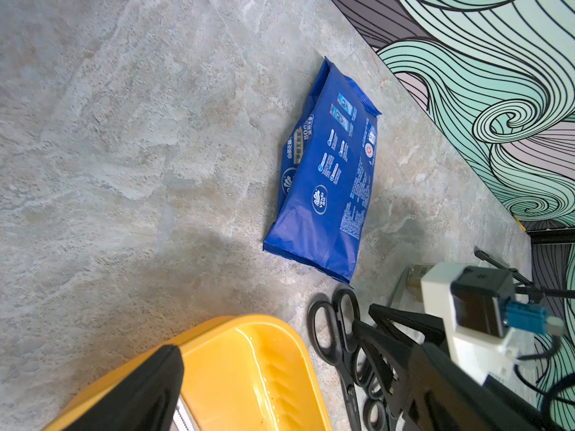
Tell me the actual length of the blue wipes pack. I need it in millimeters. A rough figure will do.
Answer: 213
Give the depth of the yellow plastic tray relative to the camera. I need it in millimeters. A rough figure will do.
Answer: 212
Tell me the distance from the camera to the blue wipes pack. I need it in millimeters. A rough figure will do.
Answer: 246
